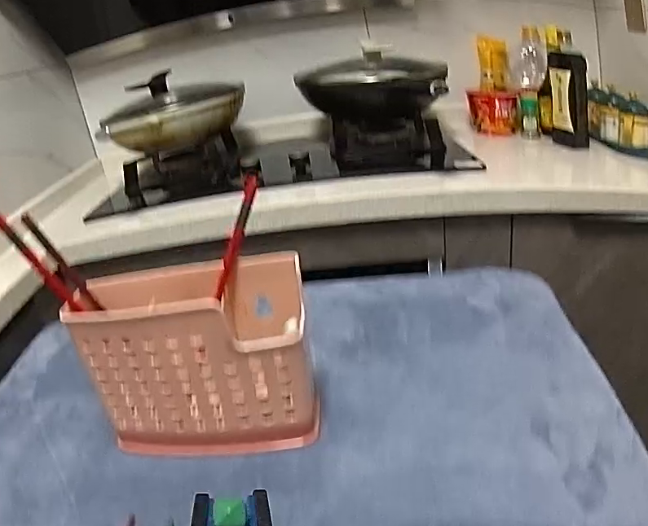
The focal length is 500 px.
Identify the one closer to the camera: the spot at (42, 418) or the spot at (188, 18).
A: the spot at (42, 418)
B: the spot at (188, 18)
A
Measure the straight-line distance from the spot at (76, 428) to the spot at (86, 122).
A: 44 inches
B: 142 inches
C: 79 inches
A
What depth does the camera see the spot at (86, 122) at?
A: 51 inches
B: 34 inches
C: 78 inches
A
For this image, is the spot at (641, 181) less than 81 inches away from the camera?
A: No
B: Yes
B
